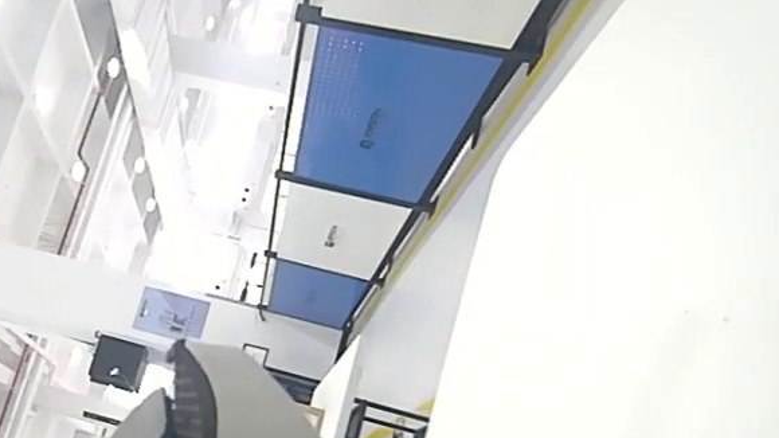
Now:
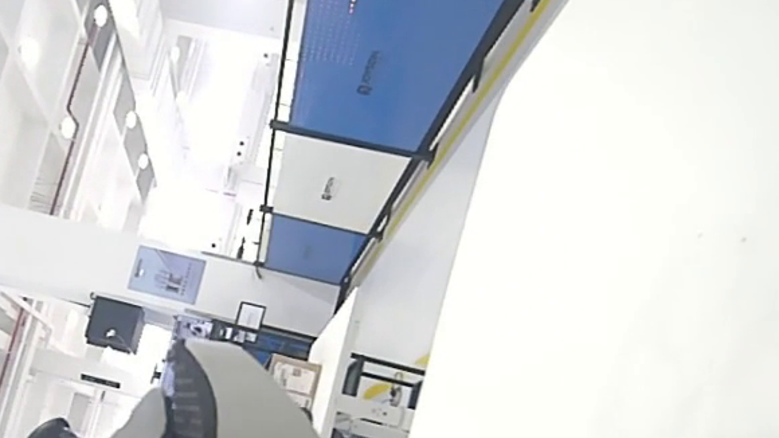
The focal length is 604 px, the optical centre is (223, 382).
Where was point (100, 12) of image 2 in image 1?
[112, 65]
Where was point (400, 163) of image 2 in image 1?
[402, 213]
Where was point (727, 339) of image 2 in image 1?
[717, 422]
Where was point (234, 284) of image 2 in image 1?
[237, 325]
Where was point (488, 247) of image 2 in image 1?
[489, 311]
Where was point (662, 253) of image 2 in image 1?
[655, 333]
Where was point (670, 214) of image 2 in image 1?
[661, 297]
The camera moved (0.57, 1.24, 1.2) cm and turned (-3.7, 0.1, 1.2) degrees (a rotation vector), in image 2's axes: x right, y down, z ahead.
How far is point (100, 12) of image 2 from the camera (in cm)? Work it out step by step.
In image 1: (112, 65)
Lens distortion: small
Corrected for the turn = (112, 65) rotated by (3.7, -0.1, -1.2) degrees = (99, 16)
Shift in y = 16 - 12 = 4 px, too small to triangulate
Depth ≈ 487.6 cm
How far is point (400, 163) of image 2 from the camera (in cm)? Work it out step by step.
In image 1: (402, 213)
Lens distortion: small
Corrected for the turn = (402, 213) rotated by (3.7, -0.1, -1.2) degrees = (400, 166)
Shift in y = 166 - 163 = 3 px, too small to triangulate
Depth ≈ 340.2 cm
